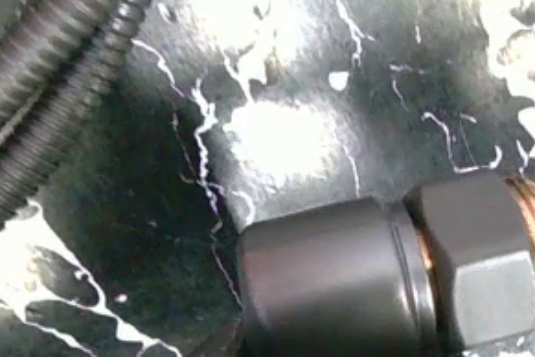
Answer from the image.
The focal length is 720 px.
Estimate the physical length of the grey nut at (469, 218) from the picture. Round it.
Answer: 0.03m
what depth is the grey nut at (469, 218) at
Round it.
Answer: 0.11m
